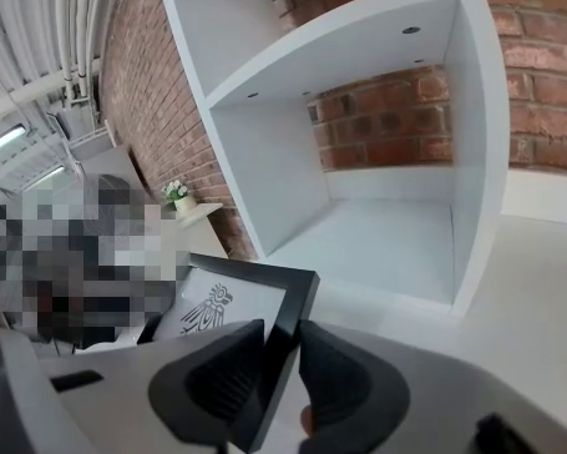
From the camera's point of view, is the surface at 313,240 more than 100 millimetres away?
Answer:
yes
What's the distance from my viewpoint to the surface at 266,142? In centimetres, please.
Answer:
28.2 centimetres
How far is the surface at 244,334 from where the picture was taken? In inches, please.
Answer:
3.6 inches
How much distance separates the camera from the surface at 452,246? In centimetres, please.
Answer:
19.6 centimetres
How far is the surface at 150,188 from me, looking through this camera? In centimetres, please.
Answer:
183.9 centimetres
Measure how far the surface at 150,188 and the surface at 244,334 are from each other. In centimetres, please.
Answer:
234.4 centimetres
